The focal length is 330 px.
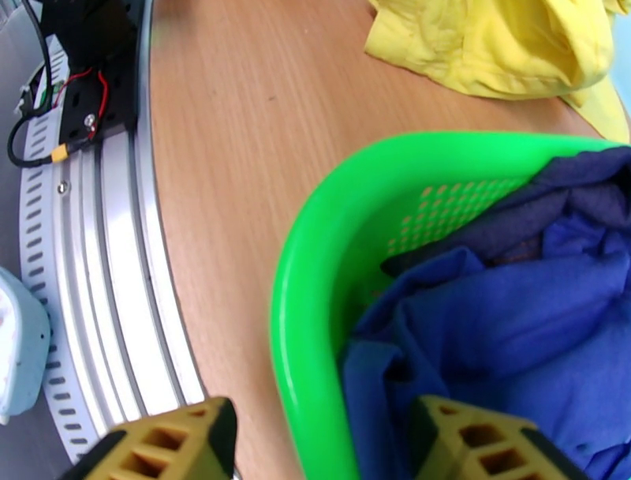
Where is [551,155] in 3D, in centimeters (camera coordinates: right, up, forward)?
(11.1, 4.5, 12.8)

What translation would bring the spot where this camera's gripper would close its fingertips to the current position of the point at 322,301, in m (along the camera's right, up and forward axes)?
(-0.003, 0.034, 0.005)

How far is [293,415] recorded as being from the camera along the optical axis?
8.7 centimetres

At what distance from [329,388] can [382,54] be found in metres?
0.237

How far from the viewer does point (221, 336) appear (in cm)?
17.3

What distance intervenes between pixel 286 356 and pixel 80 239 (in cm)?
17.3

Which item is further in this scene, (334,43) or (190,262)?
(334,43)

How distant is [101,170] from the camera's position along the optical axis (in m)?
0.182

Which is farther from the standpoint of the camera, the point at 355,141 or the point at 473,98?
the point at 473,98

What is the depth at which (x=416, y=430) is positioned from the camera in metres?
0.084

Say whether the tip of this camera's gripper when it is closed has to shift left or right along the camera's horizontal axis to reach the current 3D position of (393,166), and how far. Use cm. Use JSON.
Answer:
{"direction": "right", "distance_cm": 2.0}

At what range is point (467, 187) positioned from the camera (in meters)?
0.123

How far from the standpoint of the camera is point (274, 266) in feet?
0.609

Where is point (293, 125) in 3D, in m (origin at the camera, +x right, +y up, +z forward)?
(-0.021, 0.079, 0.206)

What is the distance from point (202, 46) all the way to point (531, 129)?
0.968ft

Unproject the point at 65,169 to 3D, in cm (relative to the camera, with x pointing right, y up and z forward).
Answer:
(-18.8, 5.7, 17.6)

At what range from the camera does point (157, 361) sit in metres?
0.164

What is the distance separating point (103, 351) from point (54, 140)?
6.68 inches

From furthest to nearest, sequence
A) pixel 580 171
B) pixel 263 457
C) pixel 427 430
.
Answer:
pixel 263 457, pixel 580 171, pixel 427 430

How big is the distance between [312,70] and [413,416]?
0.744 feet

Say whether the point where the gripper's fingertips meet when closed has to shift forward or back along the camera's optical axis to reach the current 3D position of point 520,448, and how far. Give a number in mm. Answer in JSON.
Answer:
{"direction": "back", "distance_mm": 35}

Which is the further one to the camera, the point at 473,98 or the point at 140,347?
the point at 473,98

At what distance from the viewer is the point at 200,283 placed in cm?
17.7

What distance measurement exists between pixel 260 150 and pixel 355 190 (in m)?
0.118

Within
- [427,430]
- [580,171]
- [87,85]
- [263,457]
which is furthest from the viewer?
[87,85]

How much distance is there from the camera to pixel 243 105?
0.204 m

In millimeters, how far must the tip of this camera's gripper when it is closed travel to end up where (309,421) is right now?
8
